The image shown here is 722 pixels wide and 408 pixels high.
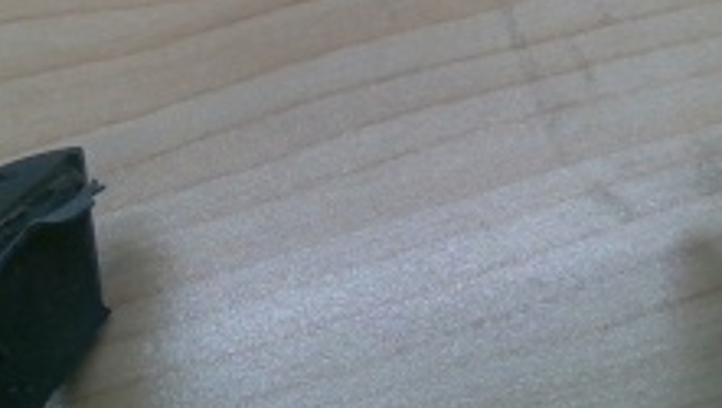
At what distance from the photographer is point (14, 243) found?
0.070 metres

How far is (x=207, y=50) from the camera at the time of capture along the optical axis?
0.115 meters

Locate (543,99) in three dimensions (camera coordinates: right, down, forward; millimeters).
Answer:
(29, -17, 112)

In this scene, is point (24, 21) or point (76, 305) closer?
point (76, 305)

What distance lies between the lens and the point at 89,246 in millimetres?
83

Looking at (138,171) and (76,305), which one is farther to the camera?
(138,171)

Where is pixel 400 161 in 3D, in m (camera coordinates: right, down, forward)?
(0.006, -0.007, 0.108)

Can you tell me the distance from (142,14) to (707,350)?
0.101m

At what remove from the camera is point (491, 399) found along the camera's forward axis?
9.6cm

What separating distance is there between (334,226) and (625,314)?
0.042m

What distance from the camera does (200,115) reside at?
110 millimetres

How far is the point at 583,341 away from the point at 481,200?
0.024 meters

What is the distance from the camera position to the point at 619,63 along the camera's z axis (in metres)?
0.115

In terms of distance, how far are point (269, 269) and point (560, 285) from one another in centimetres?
4.1

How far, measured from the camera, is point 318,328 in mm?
99

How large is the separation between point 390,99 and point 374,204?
0.059ft

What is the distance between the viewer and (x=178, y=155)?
0.108m

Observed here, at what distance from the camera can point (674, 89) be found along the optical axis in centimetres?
11.3

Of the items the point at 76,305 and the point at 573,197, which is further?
the point at 573,197

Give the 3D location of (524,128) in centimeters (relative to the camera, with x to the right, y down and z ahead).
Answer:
(2.5, -1.2, 11.0)

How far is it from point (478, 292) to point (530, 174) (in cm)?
2.0
